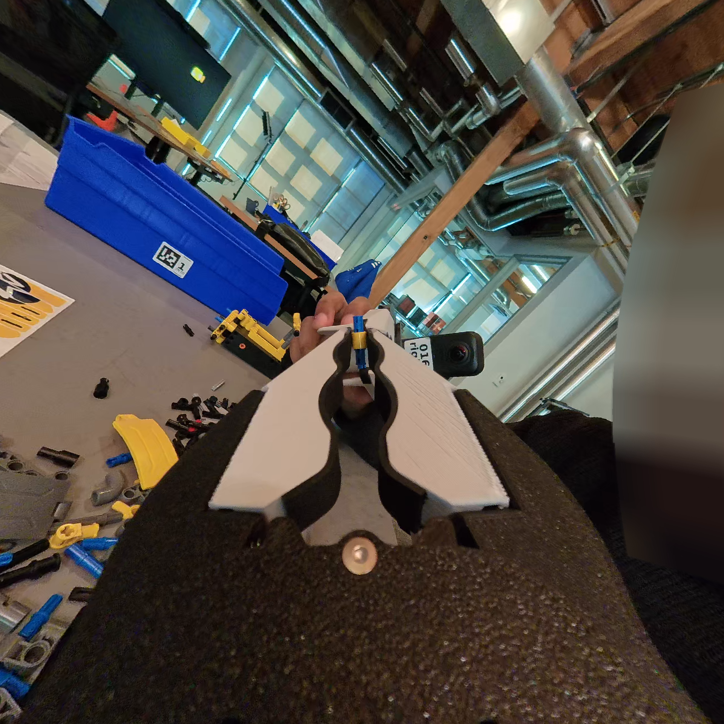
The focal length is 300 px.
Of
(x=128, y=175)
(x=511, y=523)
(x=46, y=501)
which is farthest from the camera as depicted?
(x=128, y=175)

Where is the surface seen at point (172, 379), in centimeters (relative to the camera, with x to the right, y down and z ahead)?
(-17.2, 1.6, 27.6)

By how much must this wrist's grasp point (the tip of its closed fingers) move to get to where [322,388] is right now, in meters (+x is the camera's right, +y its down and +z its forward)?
(-0.012, 0.023, -0.057)

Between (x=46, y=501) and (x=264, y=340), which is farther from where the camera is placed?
(x=264, y=340)

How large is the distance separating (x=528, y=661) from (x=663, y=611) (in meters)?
0.331

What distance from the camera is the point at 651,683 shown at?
0.137ft

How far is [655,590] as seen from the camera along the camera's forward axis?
0.249m

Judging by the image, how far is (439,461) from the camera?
73 millimetres

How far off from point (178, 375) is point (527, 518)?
30.6 cm

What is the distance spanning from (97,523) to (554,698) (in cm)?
19.6

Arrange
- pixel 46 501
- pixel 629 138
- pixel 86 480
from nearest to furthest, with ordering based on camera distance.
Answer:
pixel 46 501
pixel 86 480
pixel 629 138

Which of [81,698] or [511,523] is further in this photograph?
[511,523]

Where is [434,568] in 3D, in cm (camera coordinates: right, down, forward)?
(1.2, 3.4, 5.0)

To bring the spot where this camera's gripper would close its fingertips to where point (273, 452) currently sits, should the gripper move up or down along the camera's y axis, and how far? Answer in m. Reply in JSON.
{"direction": "down", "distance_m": 0.037}

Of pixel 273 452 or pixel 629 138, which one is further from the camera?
pixel 629 138

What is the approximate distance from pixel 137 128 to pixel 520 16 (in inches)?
197.40

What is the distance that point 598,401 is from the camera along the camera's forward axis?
2783 mm

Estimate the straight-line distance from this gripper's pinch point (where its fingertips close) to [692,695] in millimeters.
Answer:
339

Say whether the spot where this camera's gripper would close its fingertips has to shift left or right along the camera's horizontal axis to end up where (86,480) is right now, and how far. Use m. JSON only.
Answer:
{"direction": "left", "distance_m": 0.151}

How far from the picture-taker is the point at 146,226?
1.246 feet

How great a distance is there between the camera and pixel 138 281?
1.202ft

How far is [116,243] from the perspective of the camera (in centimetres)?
38.4

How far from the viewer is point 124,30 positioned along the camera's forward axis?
404.0cm

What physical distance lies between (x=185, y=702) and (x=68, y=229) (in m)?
0.482

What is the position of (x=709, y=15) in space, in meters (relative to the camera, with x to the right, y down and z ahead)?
(2.121, -2.116, 1.854)

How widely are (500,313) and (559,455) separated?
190.16 inches

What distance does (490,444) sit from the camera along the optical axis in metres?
0.077
